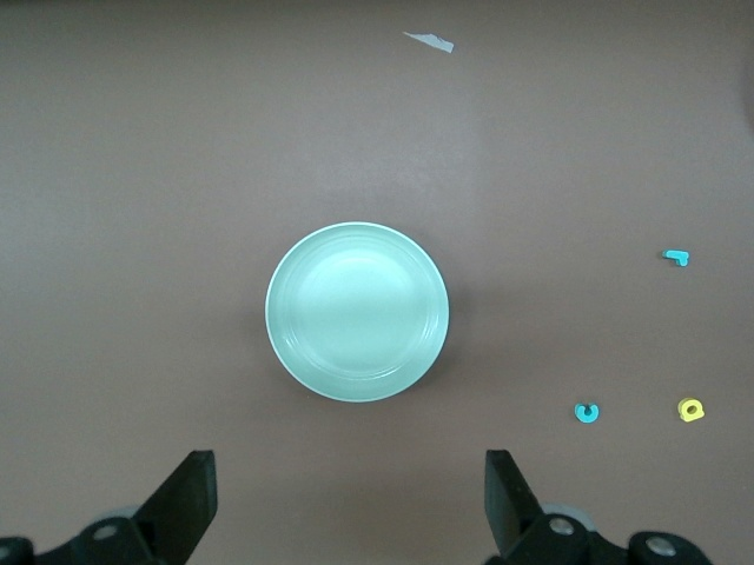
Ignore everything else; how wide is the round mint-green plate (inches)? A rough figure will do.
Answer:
8 inches
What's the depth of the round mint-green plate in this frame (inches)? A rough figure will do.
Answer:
20 inches
